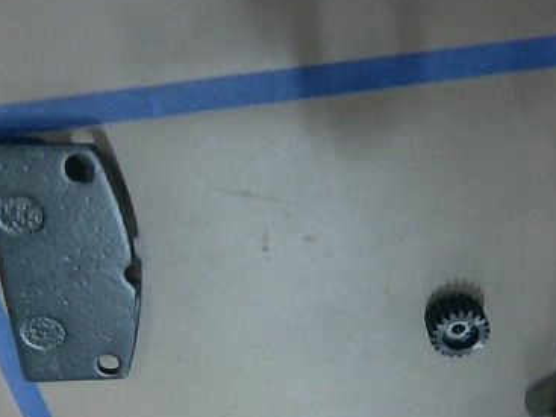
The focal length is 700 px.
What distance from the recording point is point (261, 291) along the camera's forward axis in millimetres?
218

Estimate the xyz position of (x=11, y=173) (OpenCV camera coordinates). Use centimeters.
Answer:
(-6.9, -0.9, 19.0)

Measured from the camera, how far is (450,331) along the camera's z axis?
22.0 centimetres

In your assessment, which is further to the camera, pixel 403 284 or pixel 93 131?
pixel 403 284

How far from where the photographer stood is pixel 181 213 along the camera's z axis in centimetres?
20.4

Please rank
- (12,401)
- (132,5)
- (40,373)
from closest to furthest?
(132,5), (40,373), (12,401)

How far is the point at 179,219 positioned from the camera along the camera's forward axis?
0.205 meters

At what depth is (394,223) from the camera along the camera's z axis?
0.676 ft

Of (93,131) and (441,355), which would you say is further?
(441,355)

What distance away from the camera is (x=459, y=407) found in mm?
243

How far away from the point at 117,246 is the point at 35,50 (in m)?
0.056

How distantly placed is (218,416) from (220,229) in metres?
0.075

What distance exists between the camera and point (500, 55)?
181 mm

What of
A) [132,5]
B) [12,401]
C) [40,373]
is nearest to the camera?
[132,5]

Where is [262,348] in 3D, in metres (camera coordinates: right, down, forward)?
(-0.005, 0.045, 0.229)

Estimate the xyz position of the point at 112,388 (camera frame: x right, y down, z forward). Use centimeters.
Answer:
(-5.4, 6.0, 23.7)

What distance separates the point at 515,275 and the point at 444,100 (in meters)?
0.064

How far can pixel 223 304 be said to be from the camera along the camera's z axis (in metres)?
0.220

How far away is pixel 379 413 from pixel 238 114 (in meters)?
0.120

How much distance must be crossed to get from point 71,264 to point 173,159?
42 mm

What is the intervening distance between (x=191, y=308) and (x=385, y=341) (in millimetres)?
64

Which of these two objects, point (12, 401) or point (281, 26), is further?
point (12, 401)

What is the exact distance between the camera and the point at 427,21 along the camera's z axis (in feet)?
0.582
